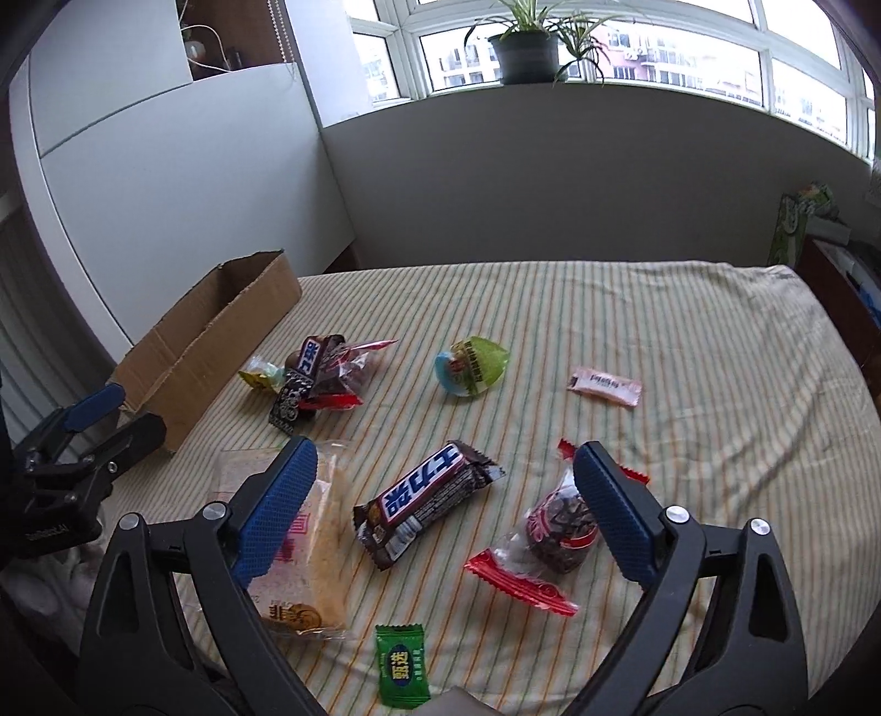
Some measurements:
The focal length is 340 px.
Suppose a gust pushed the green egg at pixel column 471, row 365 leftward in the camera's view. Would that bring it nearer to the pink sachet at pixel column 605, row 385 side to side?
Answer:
no
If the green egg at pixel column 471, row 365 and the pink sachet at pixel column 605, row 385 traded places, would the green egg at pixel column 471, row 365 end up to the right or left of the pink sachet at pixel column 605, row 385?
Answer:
right
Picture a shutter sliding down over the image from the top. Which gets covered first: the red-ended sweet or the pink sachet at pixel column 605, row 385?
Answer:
the pink sachet
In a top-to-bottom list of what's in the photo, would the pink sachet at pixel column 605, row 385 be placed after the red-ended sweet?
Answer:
no
